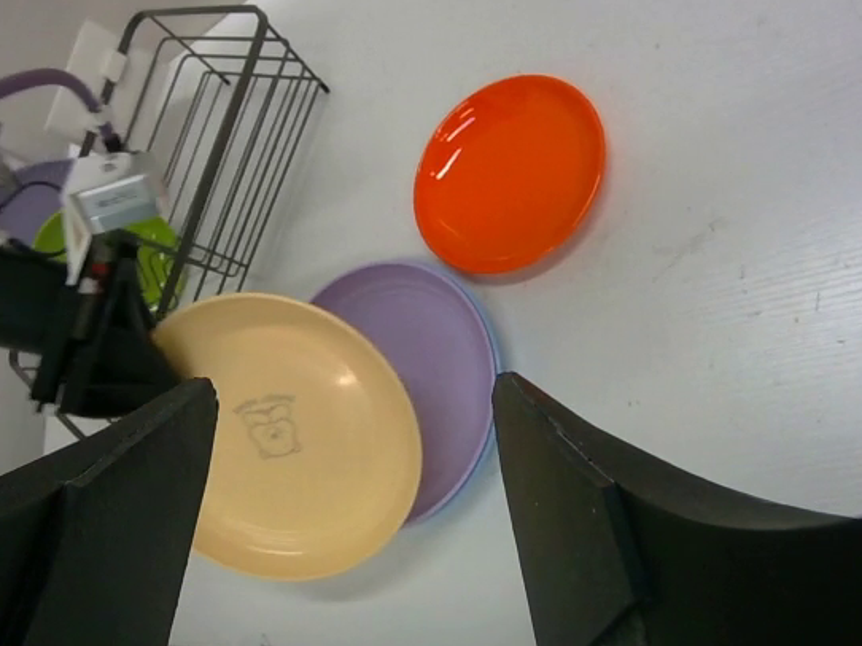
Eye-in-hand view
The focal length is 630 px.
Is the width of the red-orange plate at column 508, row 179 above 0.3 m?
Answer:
No
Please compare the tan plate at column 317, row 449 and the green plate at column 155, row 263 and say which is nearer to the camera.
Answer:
tan plate
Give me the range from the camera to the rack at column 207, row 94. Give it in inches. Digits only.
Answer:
28.9
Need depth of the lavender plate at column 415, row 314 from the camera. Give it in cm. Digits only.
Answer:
46.5
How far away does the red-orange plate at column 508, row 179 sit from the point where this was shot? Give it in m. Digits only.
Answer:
0.456
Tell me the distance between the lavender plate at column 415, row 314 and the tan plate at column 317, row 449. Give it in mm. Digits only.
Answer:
124
